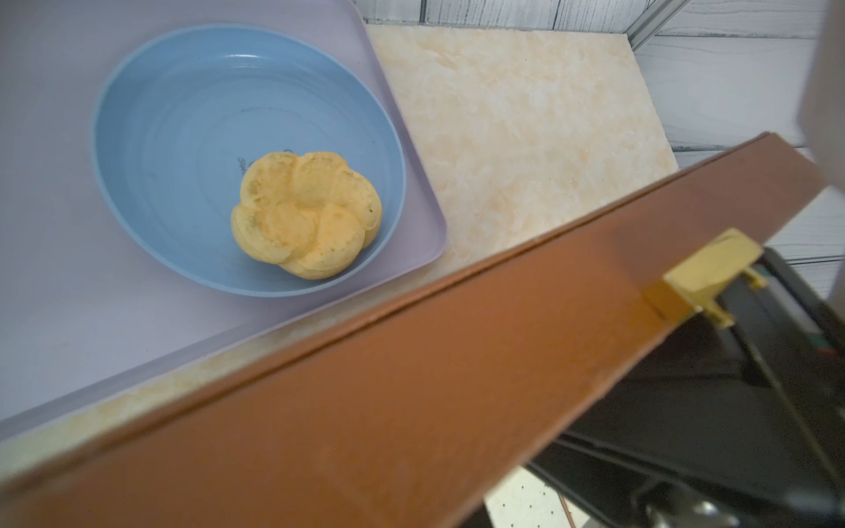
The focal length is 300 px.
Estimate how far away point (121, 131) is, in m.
0.19
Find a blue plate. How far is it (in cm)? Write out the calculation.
Pixel: (218, 96)
Endpoints: (195, 280), (300, 41)
Size in pixels = sqrt((300 - 195)^2 + (280 - 41)^2) = 261 px
Actual size ≈ 19.0 cm
Depth = focal length * actual size / size in pixels = 300 * 19.0 / 261 = 21.8 cm
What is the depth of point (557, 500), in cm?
22.2
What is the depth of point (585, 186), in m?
0.39
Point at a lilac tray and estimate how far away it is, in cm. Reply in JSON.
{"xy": [104, 320], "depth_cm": 18.2}
